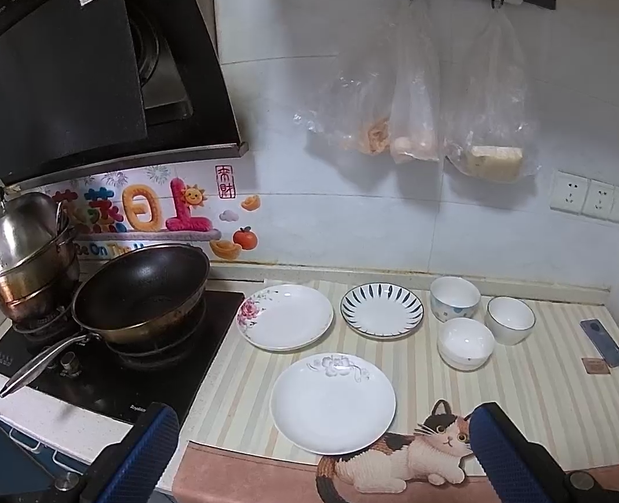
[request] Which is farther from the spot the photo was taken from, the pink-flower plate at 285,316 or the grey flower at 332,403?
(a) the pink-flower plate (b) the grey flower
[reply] (a) the pink-flower plate
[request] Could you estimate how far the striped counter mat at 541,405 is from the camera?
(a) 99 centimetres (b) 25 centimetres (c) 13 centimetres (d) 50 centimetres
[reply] (d) 50 centimetres
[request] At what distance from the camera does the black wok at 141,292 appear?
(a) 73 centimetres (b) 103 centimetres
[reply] (a) 73 centimetres
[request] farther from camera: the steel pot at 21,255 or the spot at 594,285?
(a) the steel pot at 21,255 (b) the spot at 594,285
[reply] (b) the spot at 594,285
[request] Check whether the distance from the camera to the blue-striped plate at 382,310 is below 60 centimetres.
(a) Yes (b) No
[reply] (b) No
